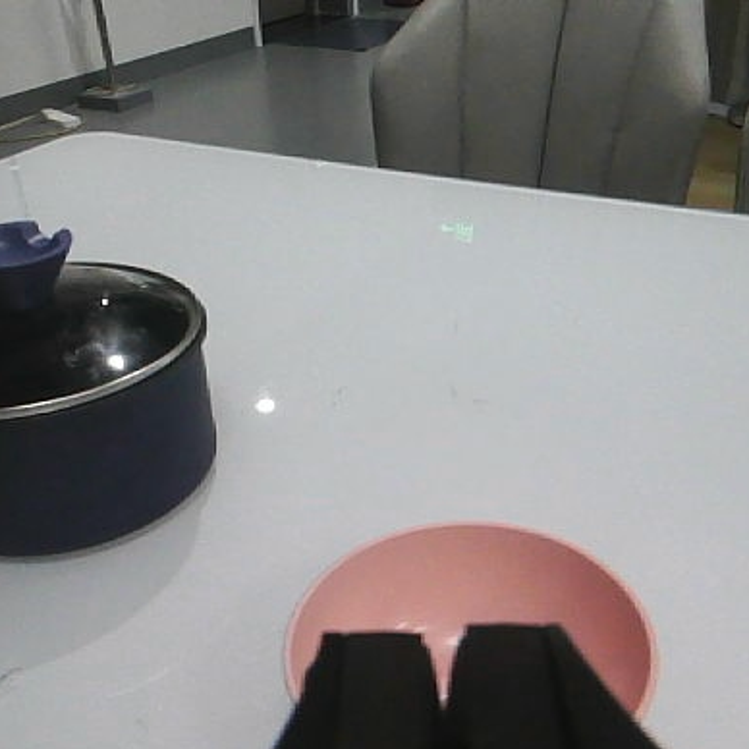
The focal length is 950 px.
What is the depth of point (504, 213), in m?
0.887
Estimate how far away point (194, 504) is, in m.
0.512
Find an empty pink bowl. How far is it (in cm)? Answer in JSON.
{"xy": [475, 601], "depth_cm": 40.4}
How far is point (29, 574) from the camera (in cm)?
46.7
